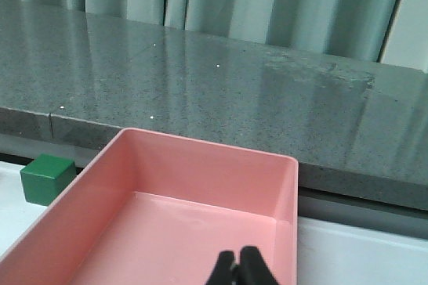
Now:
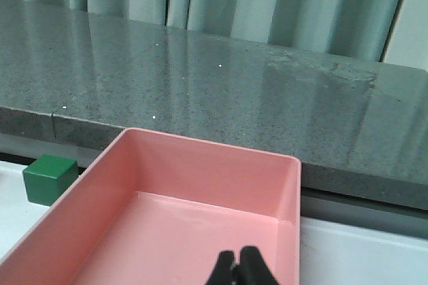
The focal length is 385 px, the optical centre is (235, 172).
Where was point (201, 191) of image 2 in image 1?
[199, 191]
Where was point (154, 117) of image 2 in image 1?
[151, 117]
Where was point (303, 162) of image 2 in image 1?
[301, 162]
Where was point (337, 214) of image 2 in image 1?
[335, 214]
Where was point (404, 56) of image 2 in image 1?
[402, 57]
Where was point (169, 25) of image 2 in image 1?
[167, 25]
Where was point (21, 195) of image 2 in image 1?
[19, 195]
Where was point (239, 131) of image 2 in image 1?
[237, 132]
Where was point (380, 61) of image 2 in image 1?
[378, 61]
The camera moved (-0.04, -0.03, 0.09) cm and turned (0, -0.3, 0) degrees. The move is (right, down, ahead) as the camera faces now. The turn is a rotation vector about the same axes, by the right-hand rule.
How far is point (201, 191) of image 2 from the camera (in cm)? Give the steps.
Match in image 1: (199, 191)
Lens distortion: small
Corrected for the turn = (199, 191) rotated by (0, 0.3, 0) degrees = (201, 191)
Disparity in x = 201 - 201 = 0 px, too small to triangulate
Estimated depth ≈ 55.0 cm
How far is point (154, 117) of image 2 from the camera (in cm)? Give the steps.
Match in image 1: (151, 117)
Lens distortion: small
Corrected for the turn = (151, 117) rotated by (0, 0.3, 0) degrees = (153, 117)
Disparity in x = 153 - 154 = -1 px, too small to triangulate
Estimated depth ≈ 57.8 cm
